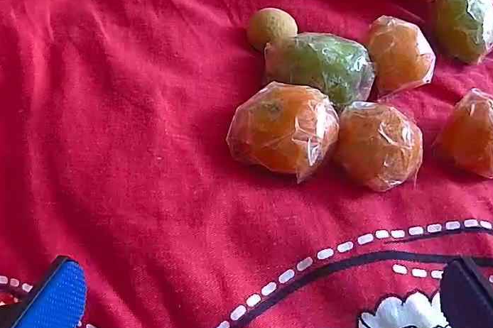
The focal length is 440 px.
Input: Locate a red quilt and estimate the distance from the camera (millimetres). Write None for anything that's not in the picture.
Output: x=91, y=87, 206 mm
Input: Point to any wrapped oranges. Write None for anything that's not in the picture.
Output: x=286, y=130
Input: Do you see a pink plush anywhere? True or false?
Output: False.
